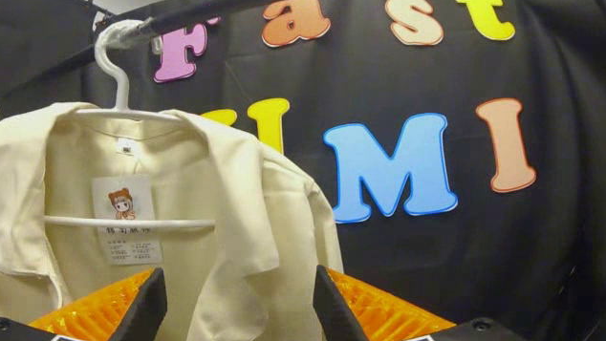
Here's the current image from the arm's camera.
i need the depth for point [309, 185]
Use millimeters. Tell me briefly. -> From the lens, point [309, 185] is about 275 millimeters away.
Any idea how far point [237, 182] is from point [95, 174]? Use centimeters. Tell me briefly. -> Point [237, 182] and point [95, 174] are 12.3 centimeters apart.
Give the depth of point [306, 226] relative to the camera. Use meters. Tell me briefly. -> The z-distance from the camera to point [306, 226] is 0.257 meters.
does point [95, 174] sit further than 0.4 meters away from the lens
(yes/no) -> No.
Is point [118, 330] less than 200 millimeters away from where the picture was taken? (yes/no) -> Yes.
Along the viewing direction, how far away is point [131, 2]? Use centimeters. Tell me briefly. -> The z-distance from the camera to point [131, 2] is 175.1 centimeters.
